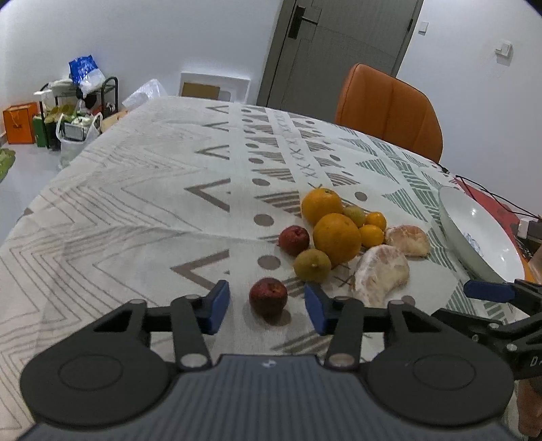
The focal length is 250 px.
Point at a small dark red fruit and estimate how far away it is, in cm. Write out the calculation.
Location: (294, 239)
Edge pixels: (281, 248), (307, 231)
Size in pixels = √((307 − 281)² + (248 − 231)²) = 31 px
Physical size ≈ 2.5 cm
Depth = focal length × physical size / size in pixels = 250 × 2.5 / 31 = 20.2 cm
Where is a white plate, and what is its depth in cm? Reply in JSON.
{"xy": [477, 237], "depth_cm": 32.3}
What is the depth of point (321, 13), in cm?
113.3
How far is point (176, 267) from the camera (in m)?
0.173
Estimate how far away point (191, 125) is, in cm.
34.3
